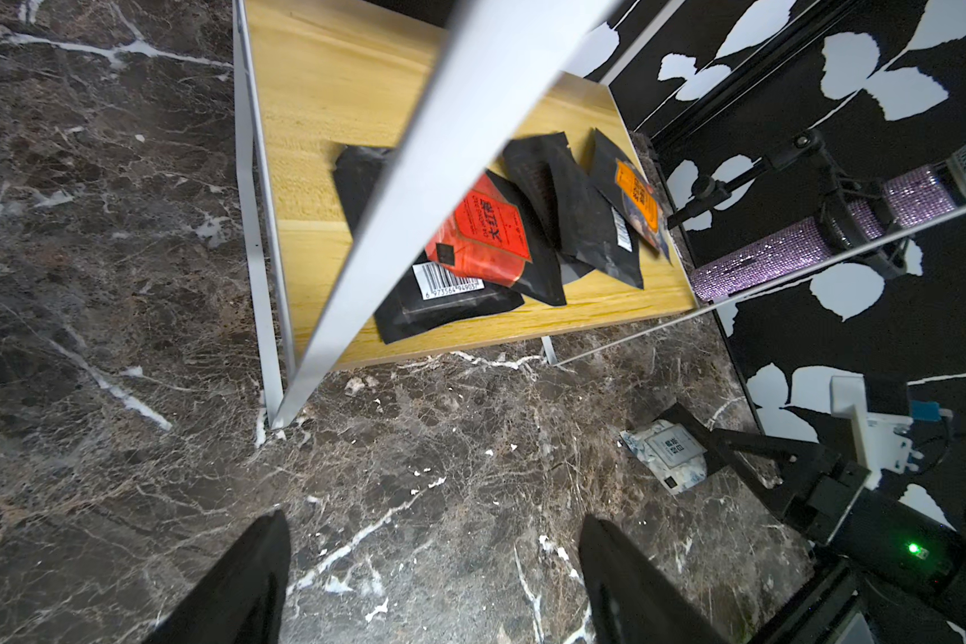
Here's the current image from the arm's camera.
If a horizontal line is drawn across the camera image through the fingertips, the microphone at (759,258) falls above it.
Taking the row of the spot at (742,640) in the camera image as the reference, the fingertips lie above it.
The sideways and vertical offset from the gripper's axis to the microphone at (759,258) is 30.6 centimeters to the right and 2.7 centimeters down.
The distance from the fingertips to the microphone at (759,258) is 42.6 centimeters.
